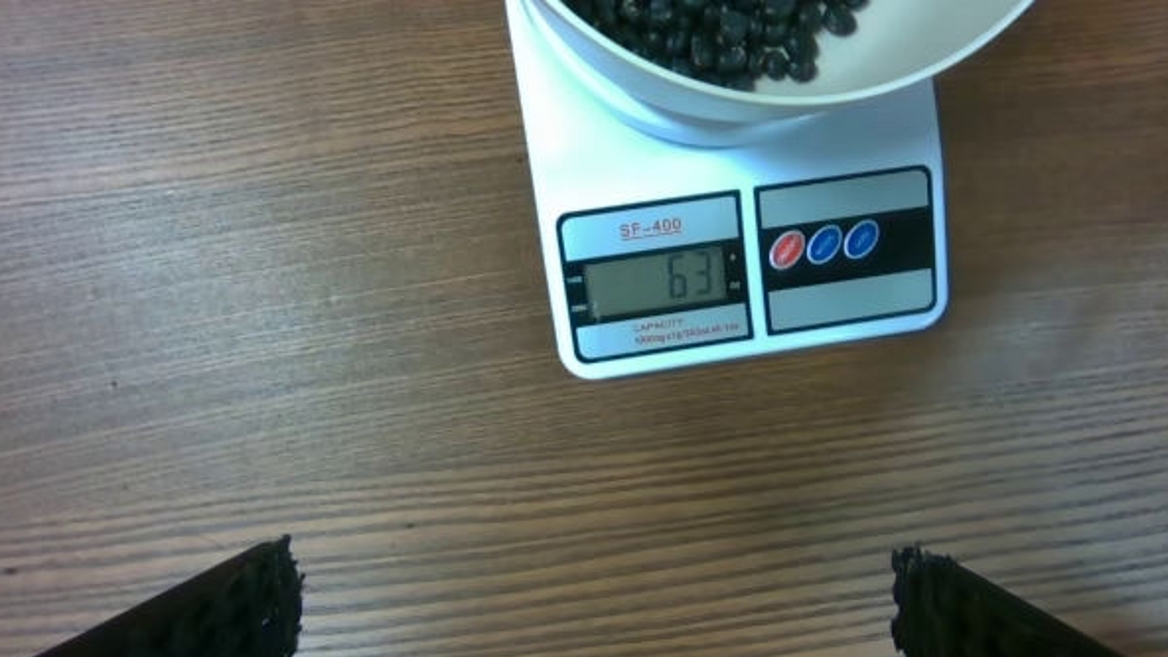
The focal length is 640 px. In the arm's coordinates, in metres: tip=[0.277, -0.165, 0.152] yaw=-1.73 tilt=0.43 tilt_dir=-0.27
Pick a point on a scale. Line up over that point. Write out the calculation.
Scale: at (752, 245)
Going straight down, the gripper lands at: (589, 428)
Gap right in the picture ~ 0.059 m
Gap up in the picture ~ 0.071 m
Picture right, in the arm's axes = (cos(yaw), sin(yaw)) = (cos(-1.73), sin(-1.73)) = (-0.159, -0.987)
Picture up, in the arm's axes = (-sin(yaw), cos(yaw)) = (0.987, -0.159)
Move = gap right * picture right + gap up * picture up = 0.059 * (-0.159, -0.987) + 0.071 * (0.987, -0.159) = (0.061, -0.070) m
Goal = tip + move = (0.277, -0.165) + (0.061, -0.070) = (0.338, -0.235) m
Length of the move = sqrt(0.061**2 + (-0.070)**2) = 0.093 m
Lined up already (within 0.02 m)? 0.093 >= 0.02, so no
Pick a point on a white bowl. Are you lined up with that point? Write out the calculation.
White bowl: at (918, 36)
Going straight down, the gripper lands at: (589, 428)
Gap right in the picture ~ 0.095 m
Gap up in the picture ~ 0.127 m
Picture right, in the arm's axes = (cos(yaw), sin(yaw)) = (cos(-1.73), sin(-1.73)) = (-0.159, -0.987)
Picture up, in the arm's axes = (-sin(yaw), cos(yaw)) = (0.987, -0.159)
Move = gap right * picture right + gap up * picture up = 0.095 * (-0.159, -0.987) + 0.127 * (0.987, -0.159) = (0.110, -0.114) m
Goal = tip + move = (0.277, -0.165) + (0.110, -0.114) = (0.387, -0.279) m
Length of the move = sqrt(0.110**2 + (-0.114)**2) = 0.158 m
Lined up (within 0.02 m)? 0.158 >= 0.02, so no
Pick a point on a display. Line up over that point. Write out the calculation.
Display: at (673, 279)
Going straight down, the gripper lands at: (589, 428)
Gap right in the picture ~ 0.030 m
Gap up in the picture ~ 0.059 m
Picture right, in the arm's axes = (cos(yaw), sin(yaw)) = (cos(-1.73), sin(-1.73)) = (-0.159, -0.987)
Picture up, in the arm's axes = (-sin(yaw), cos(yaw)) = (0.987, -0.159)
Move = gap right * picture right + gap up * picture up = 0.030 * (-0.159, -0.987) + 0.059 * (0.987, -0.159) = (0.053, -0.039) m
Goal = tip + move = (0.277, -0.165) + (0.053, -0.039) = (0.330, -0.204) m
Length of the move = sqrt(0.053**2 + (-0.039)**2) = 0.066 m
Lined up already (within 0.02 m)? 0.066 >= 0.02, so no
